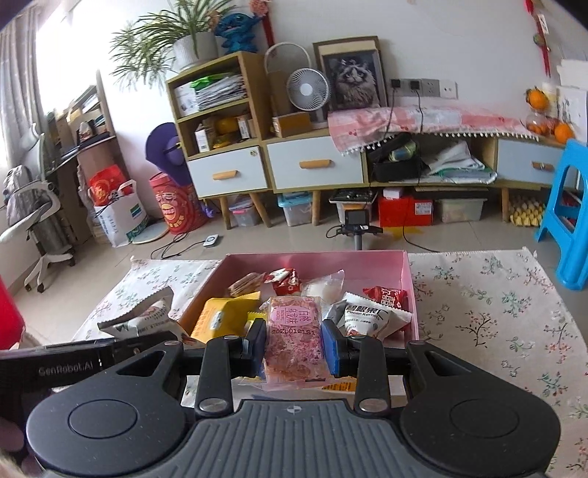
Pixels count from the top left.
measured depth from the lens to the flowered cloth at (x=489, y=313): 26 cm
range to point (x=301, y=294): 32 cm
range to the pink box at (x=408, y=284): 29 cm
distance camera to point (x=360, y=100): 104 cm
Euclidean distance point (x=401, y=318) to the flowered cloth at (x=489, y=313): 13 cm
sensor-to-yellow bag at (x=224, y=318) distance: 28 cm
